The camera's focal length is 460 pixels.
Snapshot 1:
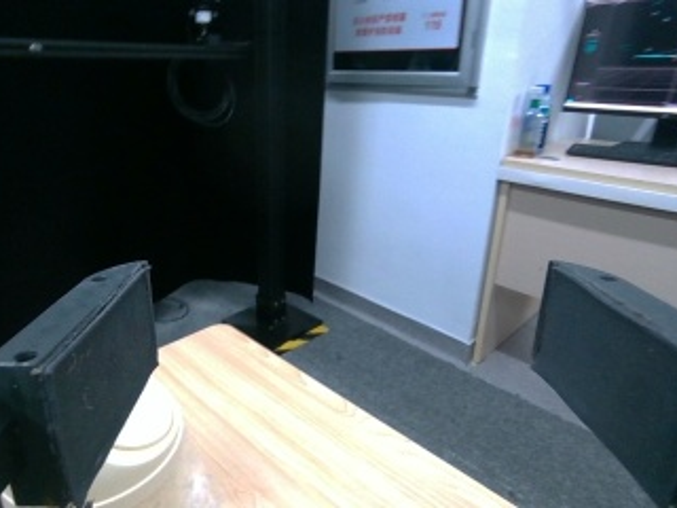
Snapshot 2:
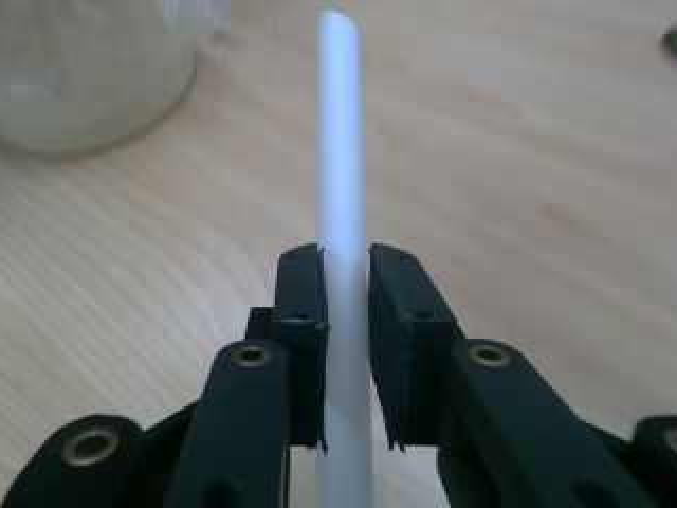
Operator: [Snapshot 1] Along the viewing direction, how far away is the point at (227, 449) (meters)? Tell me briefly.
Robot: Its depth is about 0.50 m.
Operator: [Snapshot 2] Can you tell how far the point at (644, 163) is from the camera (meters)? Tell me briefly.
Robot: It's 0.23 m away.
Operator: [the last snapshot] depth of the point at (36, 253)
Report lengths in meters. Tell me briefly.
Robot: Approximately 0.21 m.
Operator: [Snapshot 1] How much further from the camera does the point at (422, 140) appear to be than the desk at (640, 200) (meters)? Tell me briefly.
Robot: 0.36 m behind.
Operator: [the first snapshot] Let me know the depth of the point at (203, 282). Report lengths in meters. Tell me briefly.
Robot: The point at (203, 282) sits about 2.06 m away.
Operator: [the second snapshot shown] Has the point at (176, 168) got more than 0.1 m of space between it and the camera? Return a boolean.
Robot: True
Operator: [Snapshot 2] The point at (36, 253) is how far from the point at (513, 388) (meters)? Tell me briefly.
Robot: I'd say 0.23 m.
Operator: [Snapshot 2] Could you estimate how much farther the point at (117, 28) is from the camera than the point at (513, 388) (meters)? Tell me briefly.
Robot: I'd say 0.13 m.
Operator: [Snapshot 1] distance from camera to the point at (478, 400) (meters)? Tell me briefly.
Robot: 1.47 m.
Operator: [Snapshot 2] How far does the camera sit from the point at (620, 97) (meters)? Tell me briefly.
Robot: Looks like 0.25 m.
